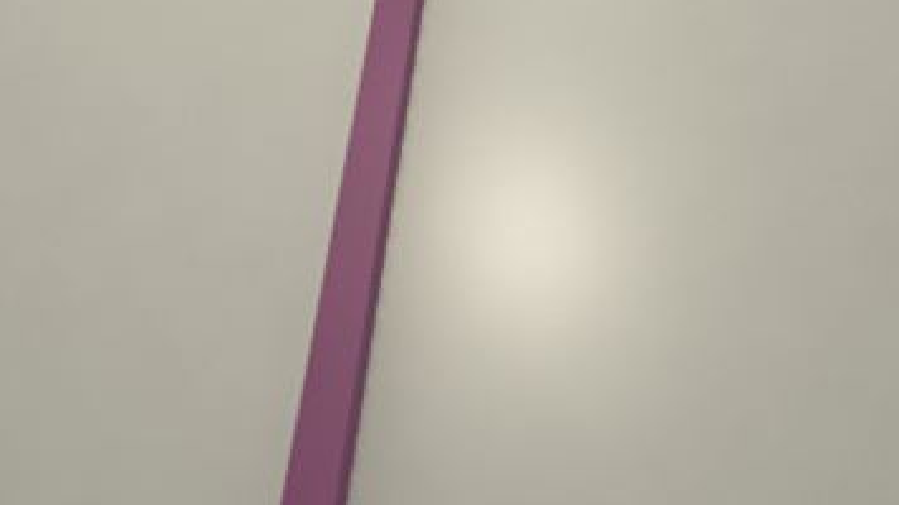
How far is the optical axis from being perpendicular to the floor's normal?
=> 54 degrees
